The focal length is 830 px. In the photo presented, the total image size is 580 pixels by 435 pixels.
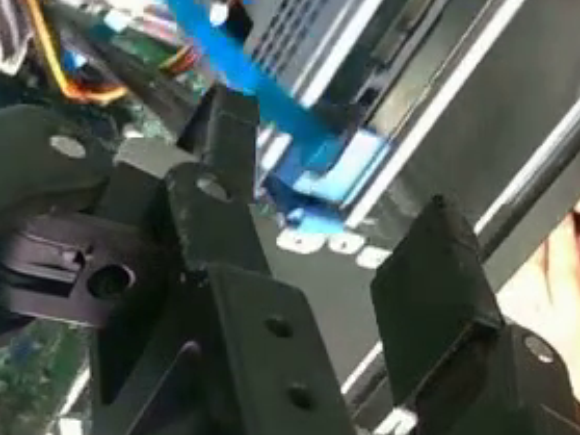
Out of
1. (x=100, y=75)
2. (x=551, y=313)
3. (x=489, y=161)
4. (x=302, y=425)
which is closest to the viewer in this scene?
(x=302, y=425)

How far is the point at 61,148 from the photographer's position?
0.107 metres

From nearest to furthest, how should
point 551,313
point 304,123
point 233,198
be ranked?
point 233,198 → point 304,123 → point 551,313

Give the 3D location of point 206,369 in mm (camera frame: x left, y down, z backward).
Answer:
(9, 16, -85)

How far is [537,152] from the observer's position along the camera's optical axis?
28.0cm

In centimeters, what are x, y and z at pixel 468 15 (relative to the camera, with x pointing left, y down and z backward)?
(-5.3, -6.0, -24.7)

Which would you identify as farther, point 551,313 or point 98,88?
point 551,313

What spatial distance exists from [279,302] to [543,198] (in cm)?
21.0

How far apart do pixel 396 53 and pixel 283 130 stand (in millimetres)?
41

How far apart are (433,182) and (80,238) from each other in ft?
0.749

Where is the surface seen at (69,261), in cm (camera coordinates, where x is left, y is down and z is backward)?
(2.9, 0.6, -10.6)

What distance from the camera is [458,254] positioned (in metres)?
0.138

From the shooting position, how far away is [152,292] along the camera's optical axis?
0.352 feet

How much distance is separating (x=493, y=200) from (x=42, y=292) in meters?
0.209

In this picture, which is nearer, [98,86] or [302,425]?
[302,425]

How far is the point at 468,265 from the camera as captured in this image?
13.7 cm

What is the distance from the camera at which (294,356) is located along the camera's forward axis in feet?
0.276

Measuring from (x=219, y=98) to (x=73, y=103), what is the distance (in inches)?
8.71

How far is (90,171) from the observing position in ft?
0.350

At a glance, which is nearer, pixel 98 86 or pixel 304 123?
pixel 304 123

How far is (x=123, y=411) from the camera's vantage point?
0.102 metres

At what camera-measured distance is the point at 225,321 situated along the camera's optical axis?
0.275 ft

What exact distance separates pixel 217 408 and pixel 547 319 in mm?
532
